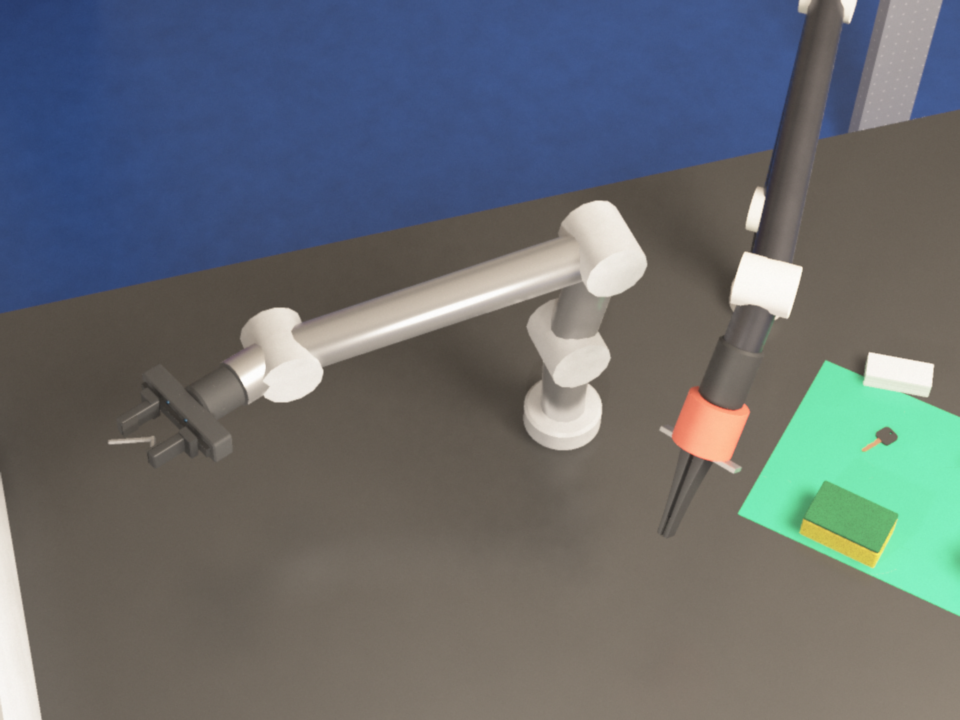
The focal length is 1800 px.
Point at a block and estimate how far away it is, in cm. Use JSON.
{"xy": [898, 374], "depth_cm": 234.0}
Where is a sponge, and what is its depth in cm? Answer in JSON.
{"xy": [849, 523], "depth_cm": 217.6}
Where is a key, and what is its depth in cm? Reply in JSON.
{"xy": [882, 438], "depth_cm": 229.9}
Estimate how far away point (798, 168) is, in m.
1.974
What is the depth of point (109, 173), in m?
3.650
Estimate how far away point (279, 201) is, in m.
3.608
